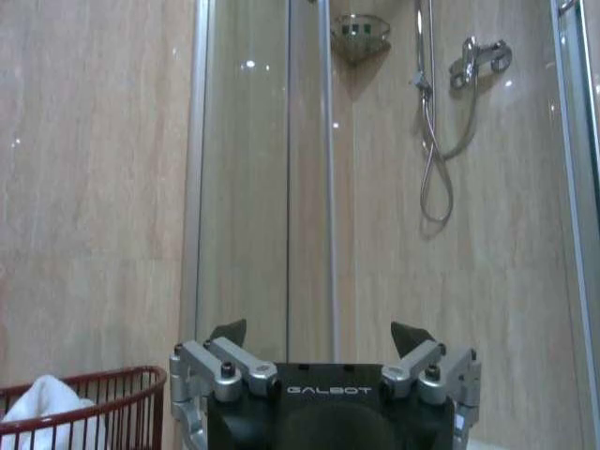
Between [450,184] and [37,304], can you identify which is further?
[450,184]

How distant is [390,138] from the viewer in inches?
55.22

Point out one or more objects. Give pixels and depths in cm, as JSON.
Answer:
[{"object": "white cloth", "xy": [42, 398], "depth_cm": 53.2}]

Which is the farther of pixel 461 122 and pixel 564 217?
pixel 461 122

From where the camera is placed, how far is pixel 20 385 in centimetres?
56.2

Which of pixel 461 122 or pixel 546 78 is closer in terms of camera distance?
pixel 546 78

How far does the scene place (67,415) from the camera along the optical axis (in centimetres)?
43.8

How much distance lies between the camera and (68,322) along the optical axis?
2.066 ft

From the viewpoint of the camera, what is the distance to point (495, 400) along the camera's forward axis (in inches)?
40.30

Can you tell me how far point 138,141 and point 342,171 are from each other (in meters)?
0.892

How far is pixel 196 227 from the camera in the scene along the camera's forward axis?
0.823m

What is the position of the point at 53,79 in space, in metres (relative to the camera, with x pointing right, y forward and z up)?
(-0.556, 0.651, 0.242)

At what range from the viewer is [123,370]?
2.244ft

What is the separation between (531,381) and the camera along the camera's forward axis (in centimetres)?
97.4

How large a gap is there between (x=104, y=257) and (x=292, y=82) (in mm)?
524

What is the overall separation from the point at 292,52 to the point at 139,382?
0.673 meters

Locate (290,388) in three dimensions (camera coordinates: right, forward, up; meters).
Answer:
(-0.007, 0.127, -0.051)

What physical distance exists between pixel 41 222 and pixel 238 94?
0.483m
